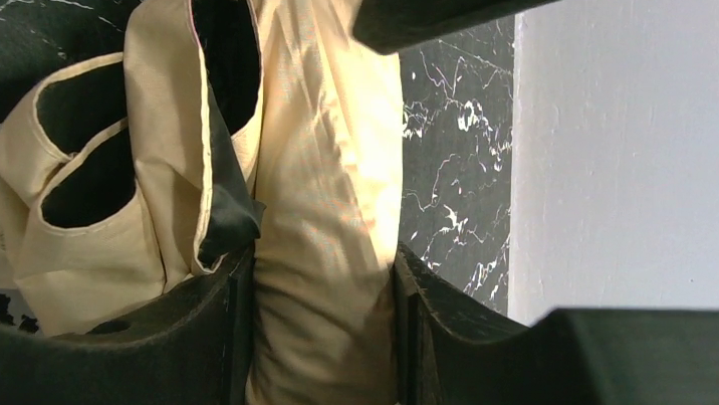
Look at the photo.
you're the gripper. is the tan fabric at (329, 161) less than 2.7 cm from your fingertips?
no
